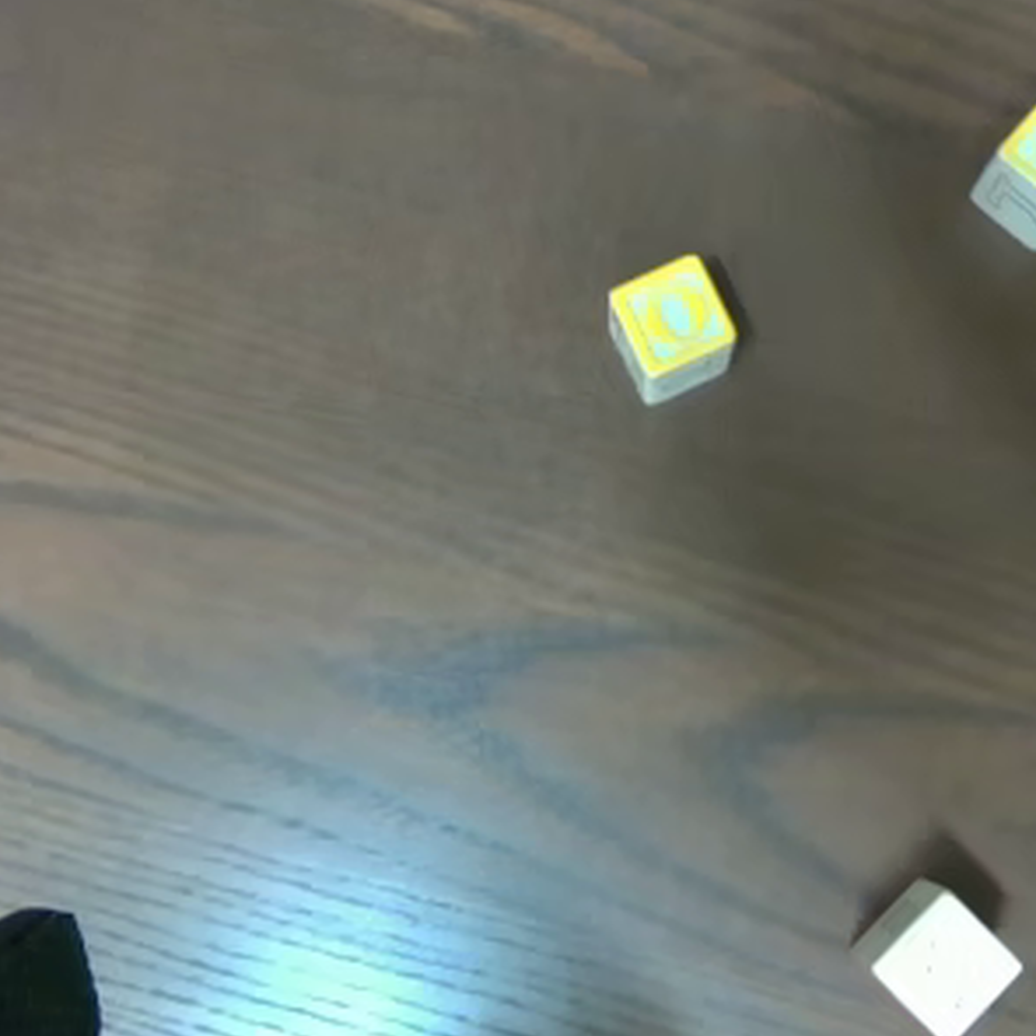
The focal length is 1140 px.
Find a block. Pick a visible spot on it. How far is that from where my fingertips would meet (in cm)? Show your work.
Where the fingertips would meet: pixel (590, 977), depth ≈ 9.5 cm
Block: pixel (929, 946), depth ≈ 31.1 cm
Forward = object depth - fingertip depth = 31.1 - 9.5 = 21.6 cm
Right of the fingertips ≈ 9.1 cm
Down from the fingertips ≈ 6.8 cm
Distance = sqrt(forward^2 + right^2 + down^2) = sqrt(21.6^2 + 9.1^2 + 6.8^2) = 24.4 cm
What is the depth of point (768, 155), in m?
0.377
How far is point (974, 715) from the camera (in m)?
0.349
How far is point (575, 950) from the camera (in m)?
0.339
